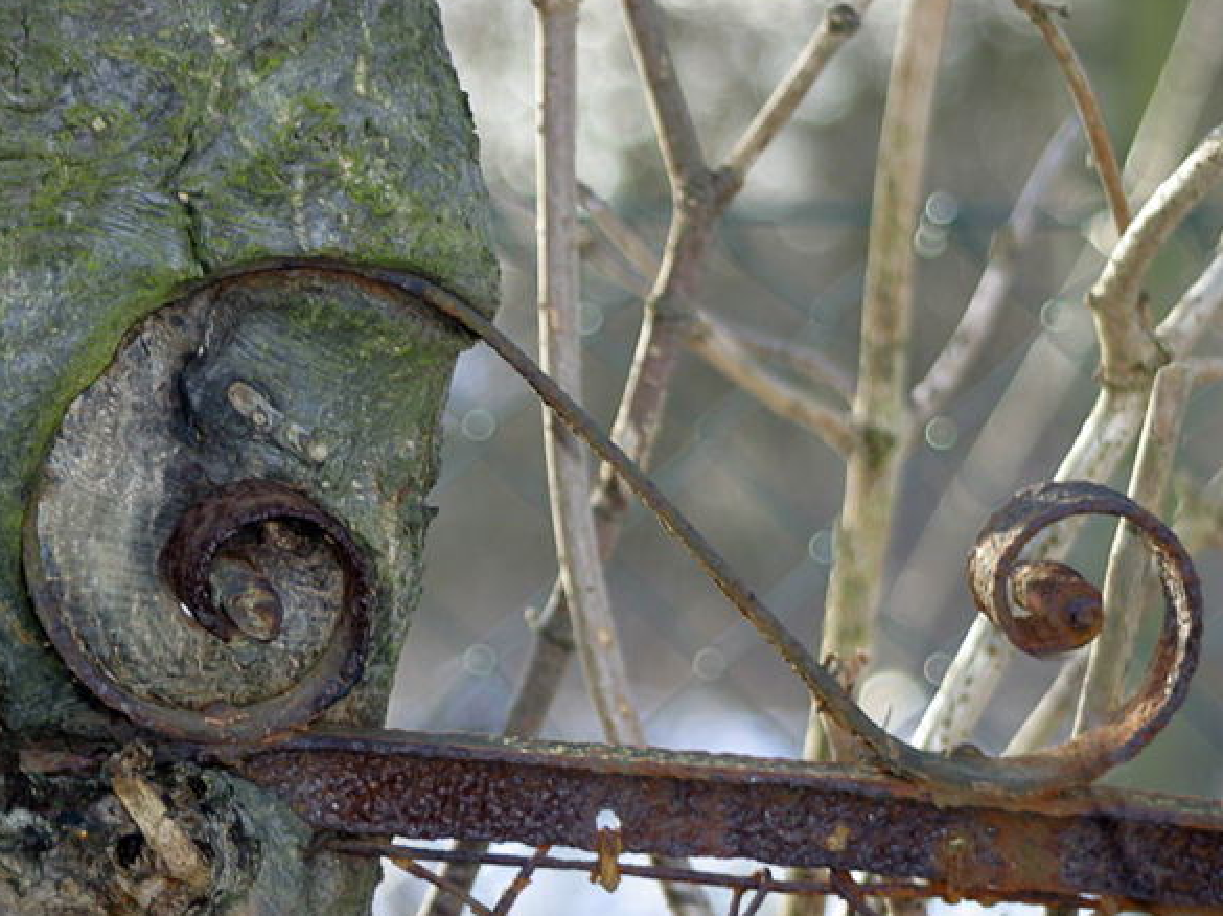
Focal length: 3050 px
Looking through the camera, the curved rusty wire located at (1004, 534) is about 822 mm away.
